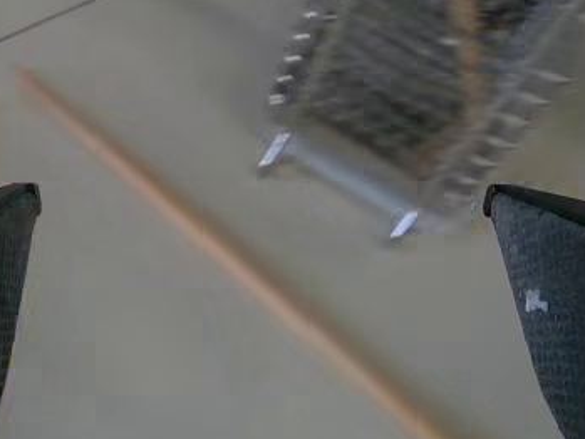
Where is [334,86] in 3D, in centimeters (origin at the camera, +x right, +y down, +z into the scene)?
(1.4, -4.6, 22.8)

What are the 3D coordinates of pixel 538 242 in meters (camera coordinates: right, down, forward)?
(0.033, 0.003, 0.094)

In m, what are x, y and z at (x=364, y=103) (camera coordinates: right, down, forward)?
(0.024, -0.040, 0.228)

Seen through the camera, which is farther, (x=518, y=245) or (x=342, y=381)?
(x=342, y=381)

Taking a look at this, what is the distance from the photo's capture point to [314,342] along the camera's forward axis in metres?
0.223

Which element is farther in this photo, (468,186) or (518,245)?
(468,186)

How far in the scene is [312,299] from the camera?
0.232m

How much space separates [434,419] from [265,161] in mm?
106

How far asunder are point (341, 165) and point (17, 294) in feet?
0.554

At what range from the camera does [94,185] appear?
231mm

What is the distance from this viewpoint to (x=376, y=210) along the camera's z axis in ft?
0.866

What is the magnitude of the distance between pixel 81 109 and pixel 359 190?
11.1 centimetres

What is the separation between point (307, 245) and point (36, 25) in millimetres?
148

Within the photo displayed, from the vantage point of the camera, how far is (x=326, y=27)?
21.4cm

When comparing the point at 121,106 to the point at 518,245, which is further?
the point at 121,106

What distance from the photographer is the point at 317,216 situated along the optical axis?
0.831 ft

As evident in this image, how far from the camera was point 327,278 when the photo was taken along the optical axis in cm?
23.9

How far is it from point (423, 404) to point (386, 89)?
0.102 m

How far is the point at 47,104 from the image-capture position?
244 mm

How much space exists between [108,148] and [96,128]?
1.2cm

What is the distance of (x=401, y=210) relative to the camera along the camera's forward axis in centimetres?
25.5
